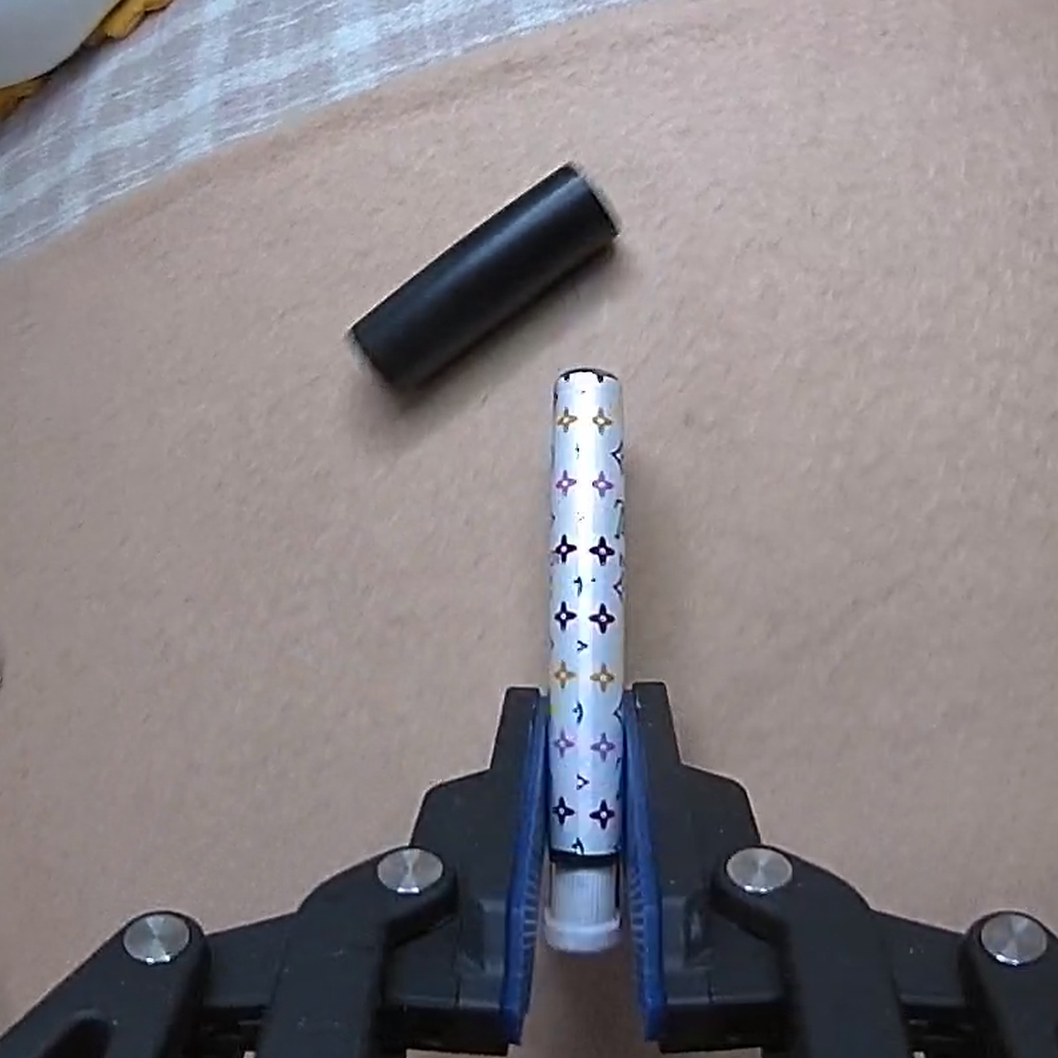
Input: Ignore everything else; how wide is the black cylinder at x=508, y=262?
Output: 0.016 metres
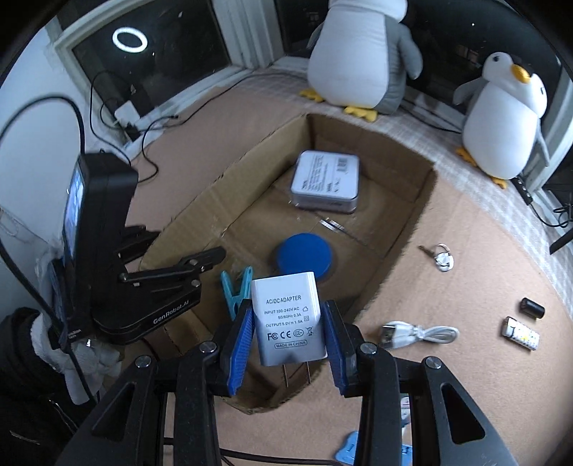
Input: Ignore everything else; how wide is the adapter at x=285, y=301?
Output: 0.033 metres
